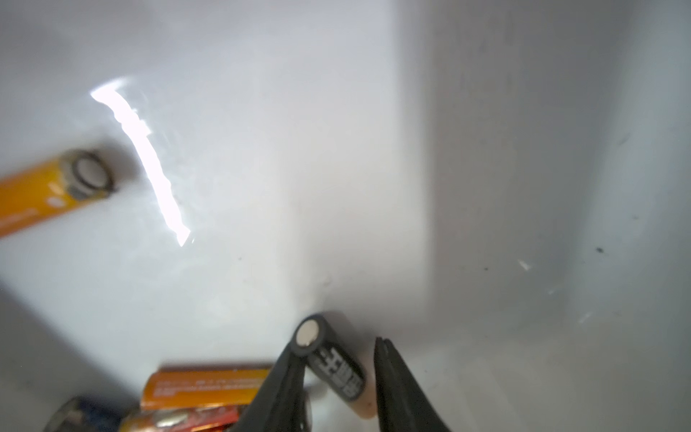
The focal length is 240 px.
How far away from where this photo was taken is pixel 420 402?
0.06m

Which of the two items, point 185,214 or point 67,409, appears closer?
point 185,214

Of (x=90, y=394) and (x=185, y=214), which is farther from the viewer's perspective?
(x=90, y=394)

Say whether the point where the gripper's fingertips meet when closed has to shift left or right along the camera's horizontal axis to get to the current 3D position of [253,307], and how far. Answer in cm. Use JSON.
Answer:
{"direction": "left", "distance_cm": 2.9}

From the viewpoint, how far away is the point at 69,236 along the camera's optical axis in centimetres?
6.0

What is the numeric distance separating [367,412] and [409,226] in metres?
0.07

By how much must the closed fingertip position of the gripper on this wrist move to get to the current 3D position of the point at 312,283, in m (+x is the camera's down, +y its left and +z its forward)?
(-0.030, 0.010, -0.018)

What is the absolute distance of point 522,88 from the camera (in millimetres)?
61

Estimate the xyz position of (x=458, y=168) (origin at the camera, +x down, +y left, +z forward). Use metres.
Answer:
(-0.012, -0.033, 0.068)

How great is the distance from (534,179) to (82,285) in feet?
0.44

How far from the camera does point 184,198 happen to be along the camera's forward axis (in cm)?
6.0

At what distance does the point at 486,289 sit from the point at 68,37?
0.13 meters

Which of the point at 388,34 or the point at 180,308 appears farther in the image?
the point at 180,308

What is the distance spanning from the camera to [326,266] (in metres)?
0.07

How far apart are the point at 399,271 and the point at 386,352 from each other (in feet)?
0.09

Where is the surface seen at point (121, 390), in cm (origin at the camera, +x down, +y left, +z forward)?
(5.9, 7.8, 8.7)

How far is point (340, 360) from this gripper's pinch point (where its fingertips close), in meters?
0.01

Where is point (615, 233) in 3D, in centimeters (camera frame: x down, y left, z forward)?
(0.7, -10.0, 8.8)

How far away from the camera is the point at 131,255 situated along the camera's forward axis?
0.07m

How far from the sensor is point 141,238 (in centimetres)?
6.3

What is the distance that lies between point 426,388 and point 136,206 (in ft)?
0.42

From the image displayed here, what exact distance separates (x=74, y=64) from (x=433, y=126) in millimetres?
77

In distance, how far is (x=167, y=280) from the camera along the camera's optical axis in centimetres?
7.0

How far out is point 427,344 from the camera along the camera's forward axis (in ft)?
0.33
